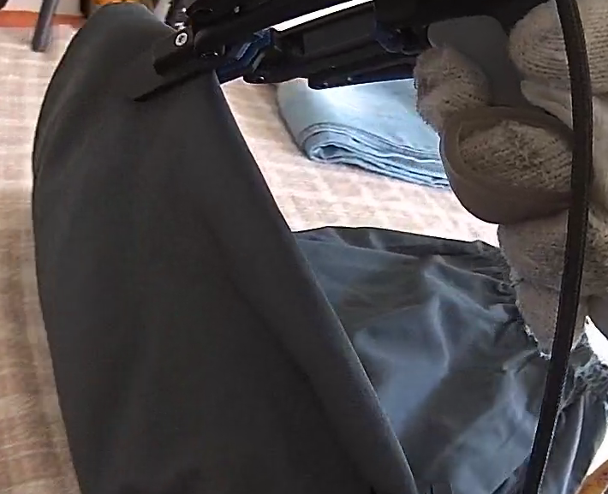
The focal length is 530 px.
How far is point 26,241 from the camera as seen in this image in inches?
10.15

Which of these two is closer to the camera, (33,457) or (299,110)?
(33,457)

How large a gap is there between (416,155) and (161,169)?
431 mm

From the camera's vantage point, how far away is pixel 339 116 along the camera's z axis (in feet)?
1.620

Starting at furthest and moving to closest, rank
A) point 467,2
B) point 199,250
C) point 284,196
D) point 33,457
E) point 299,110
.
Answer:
point 299,110 → point 284,196 → point 33,457 → point 199,250 → point 467,2

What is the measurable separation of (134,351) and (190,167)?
0.175 feet

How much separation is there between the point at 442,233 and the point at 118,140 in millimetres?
359

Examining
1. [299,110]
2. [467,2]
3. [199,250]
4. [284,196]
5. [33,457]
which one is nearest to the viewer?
[467,2]

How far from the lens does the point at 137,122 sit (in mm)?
159

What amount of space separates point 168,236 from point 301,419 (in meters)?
0.064

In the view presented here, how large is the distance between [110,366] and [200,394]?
36mm

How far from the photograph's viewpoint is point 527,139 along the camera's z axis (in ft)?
0.308

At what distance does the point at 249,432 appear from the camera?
0.121 m

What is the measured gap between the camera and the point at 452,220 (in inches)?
19.77

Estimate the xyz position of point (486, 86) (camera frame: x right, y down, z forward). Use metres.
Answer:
(0.037, -0.036, 0.105)

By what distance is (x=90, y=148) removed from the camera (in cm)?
16.5

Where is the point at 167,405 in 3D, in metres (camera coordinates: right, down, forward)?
(-0.038, 0.041, 0.134)

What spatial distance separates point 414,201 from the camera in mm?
492

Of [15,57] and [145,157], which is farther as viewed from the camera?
[15,57]

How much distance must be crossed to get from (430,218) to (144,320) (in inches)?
14.87

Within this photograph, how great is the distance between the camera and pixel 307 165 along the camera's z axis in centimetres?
45.1

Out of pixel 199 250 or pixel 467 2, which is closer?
pixel 467 2

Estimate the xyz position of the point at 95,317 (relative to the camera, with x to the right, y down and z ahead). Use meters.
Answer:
(-0.065, 0.019, 0.154)
